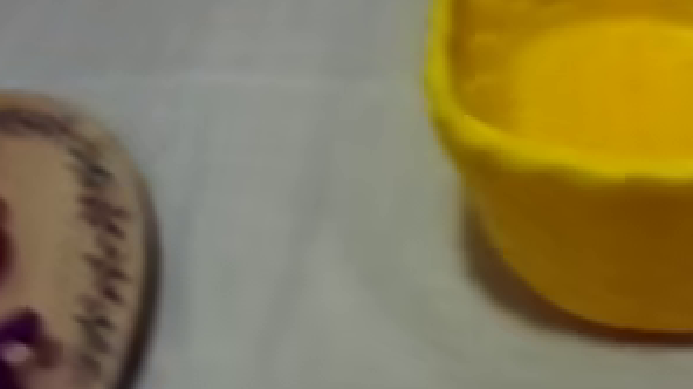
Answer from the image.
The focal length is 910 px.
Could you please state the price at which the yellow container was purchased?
The purchase price of the container cannot be determined from the photograph.
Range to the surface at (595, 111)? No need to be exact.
42 cm
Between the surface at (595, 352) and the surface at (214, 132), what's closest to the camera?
The surface at (595, 352)
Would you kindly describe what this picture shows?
The picture shows a blurry view of a yellow container on the right and part of a tan, rounded object with dark script-like markings on the left, both resting on a pale, whitish surface.
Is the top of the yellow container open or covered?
The top of the yellow container is open.
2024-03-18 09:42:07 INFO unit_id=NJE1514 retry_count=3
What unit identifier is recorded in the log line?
The recorded unit identifier is NJE1514.
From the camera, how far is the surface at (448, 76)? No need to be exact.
30 cm
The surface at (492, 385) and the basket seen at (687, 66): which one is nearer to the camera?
The surface at (492, 385)
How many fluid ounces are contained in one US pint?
16 US fluid ounces.
